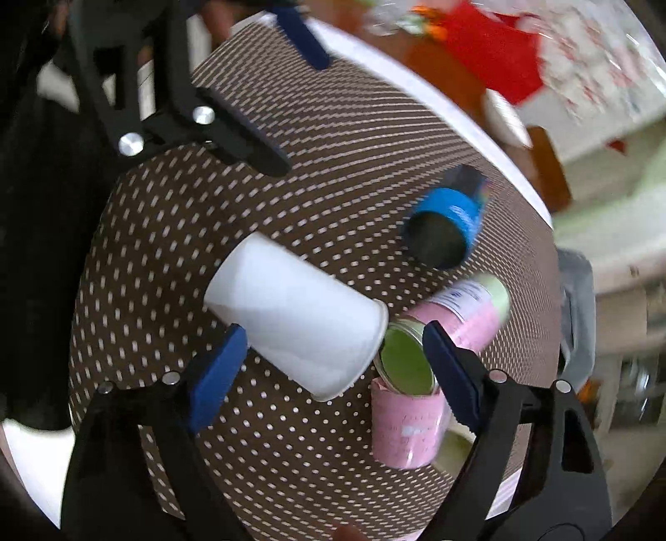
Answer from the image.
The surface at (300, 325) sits 0.112 metres from the camera.
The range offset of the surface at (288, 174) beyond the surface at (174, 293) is 0.049 metres.
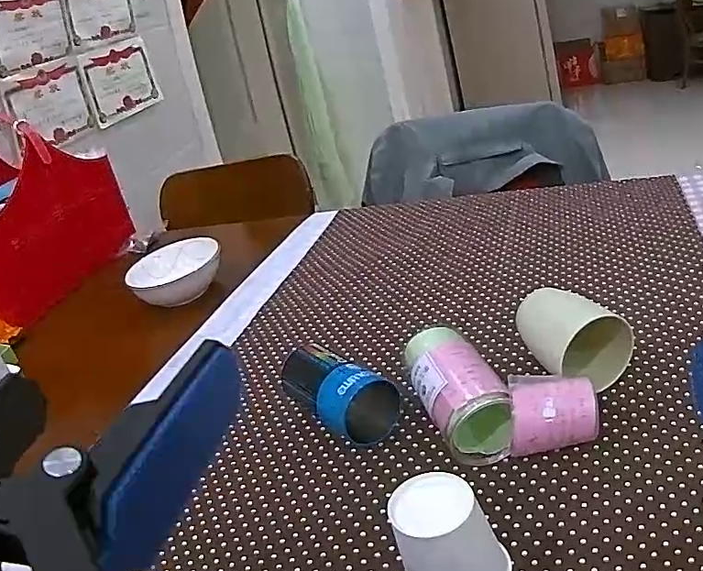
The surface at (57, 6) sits 1.184 metres from the camera.
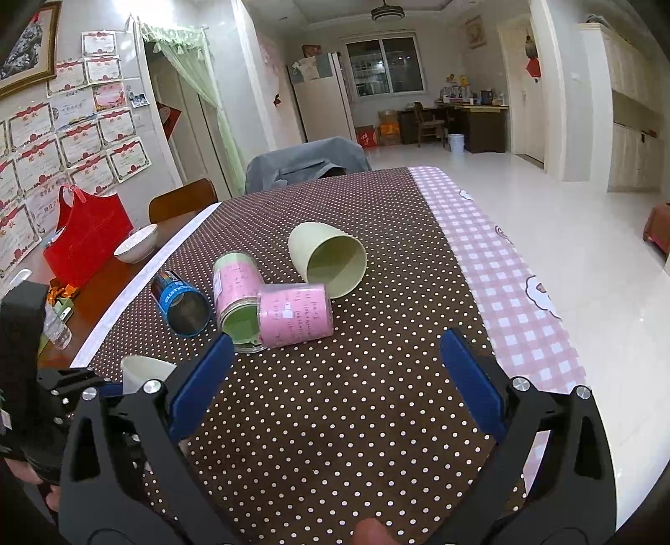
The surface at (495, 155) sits 2.967 metres from the camera.
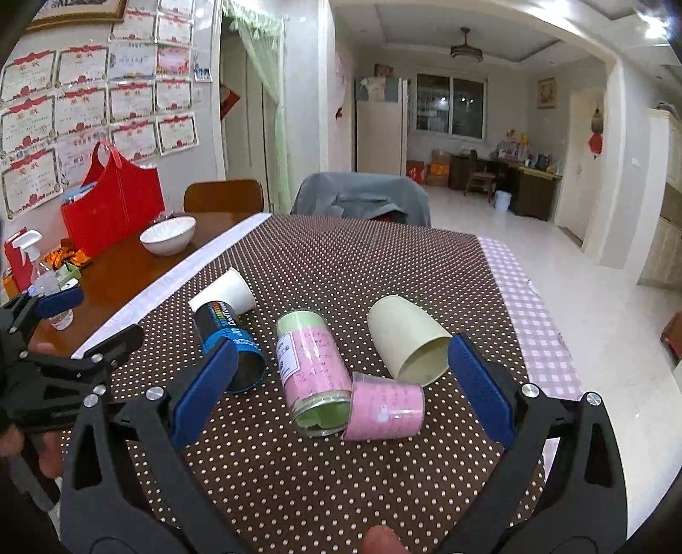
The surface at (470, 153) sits 4.082 metres from the camera.
